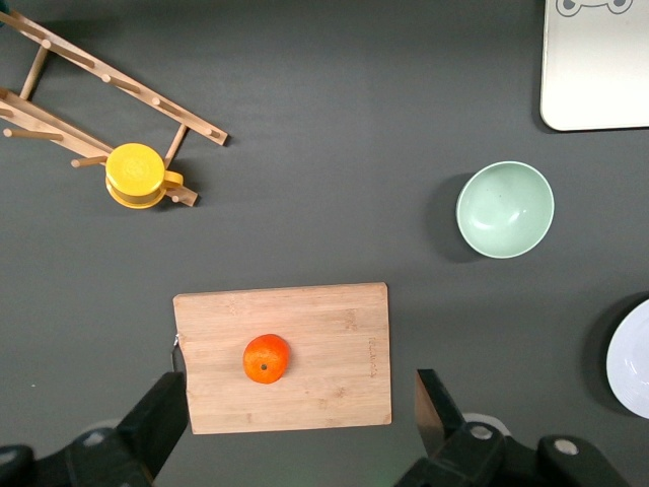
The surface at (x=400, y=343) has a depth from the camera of 24.8 inches.
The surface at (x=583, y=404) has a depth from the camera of 25.6 inches.
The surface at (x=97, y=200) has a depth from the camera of 23.2 inches.
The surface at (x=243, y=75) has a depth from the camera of 22.0 inches.
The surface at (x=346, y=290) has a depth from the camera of 23.7 inches.
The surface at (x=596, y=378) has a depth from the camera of 25.3 inches.
